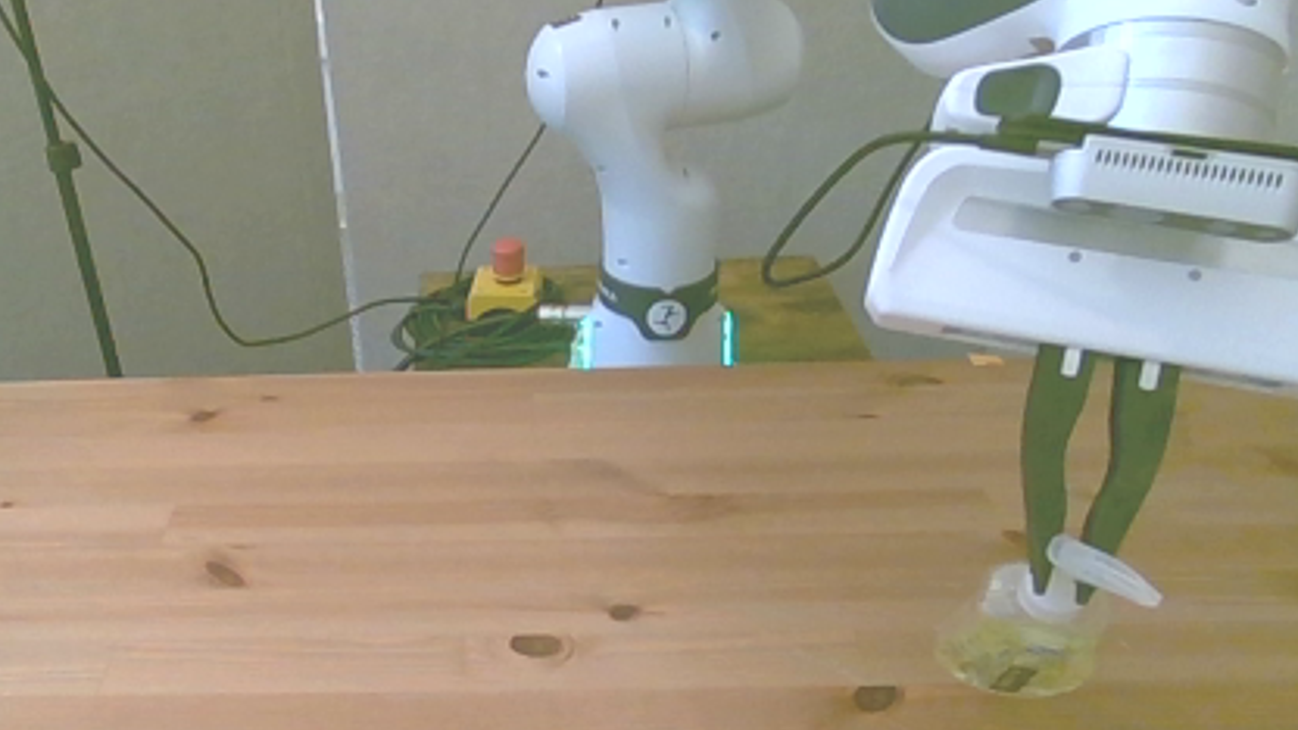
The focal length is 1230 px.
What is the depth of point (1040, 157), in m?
0.49
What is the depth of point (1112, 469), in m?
0.49
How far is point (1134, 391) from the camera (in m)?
0.49
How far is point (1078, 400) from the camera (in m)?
0.49
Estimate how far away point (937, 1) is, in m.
0.54
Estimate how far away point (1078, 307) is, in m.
0.49
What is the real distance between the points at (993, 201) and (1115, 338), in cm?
7.3
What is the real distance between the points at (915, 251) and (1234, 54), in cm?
13.2
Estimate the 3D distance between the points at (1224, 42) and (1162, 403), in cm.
13.8
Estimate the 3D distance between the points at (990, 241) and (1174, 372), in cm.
8.8
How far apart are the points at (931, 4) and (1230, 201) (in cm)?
15.0
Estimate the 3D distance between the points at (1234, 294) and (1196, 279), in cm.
1.5
